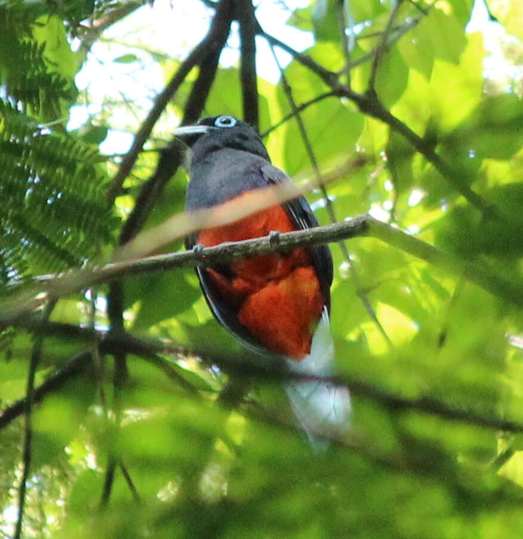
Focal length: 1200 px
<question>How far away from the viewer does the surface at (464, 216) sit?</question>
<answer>It's 48.8 centimeters away.</answer>
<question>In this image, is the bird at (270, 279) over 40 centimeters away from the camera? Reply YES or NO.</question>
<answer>YES</answer>
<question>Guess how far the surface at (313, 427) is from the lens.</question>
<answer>The camera is 49.3 centimeters from the surface at (313, 427).</answer>
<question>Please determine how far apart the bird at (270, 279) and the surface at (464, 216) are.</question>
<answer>Just about 48.4 centimeters.</answer>
